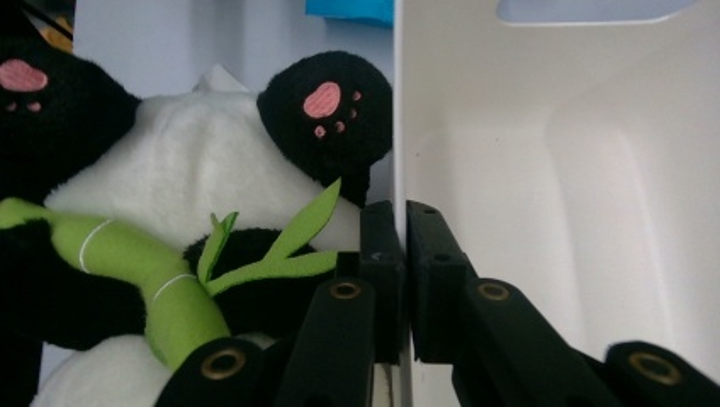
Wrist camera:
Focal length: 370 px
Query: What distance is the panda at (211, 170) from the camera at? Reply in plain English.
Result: Close to 13.4 cm.
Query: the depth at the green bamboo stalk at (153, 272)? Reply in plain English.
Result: It's about 11.5 cm away.
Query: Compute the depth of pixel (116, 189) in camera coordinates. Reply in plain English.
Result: Maybe 13.4 cm.
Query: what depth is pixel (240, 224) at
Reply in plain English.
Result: About 13.2 cm.
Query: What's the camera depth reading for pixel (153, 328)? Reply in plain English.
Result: About 10.6 cm from the camera.
